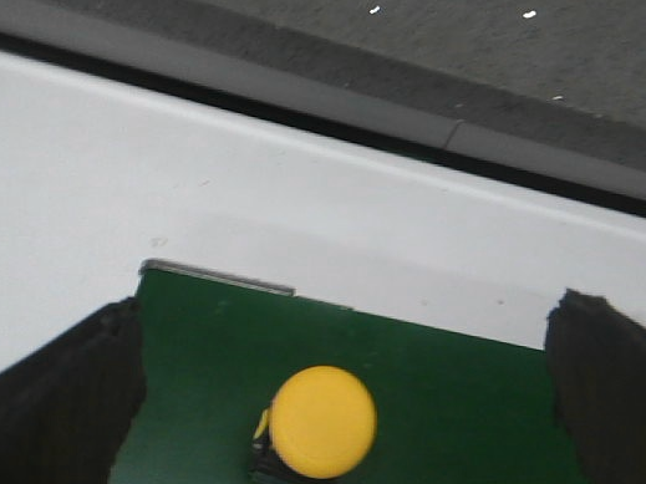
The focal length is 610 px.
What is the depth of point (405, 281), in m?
0.404
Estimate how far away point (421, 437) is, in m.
0.291
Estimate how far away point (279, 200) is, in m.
0.420
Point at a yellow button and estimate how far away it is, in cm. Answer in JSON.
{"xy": [324, 419], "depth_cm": 23.2}
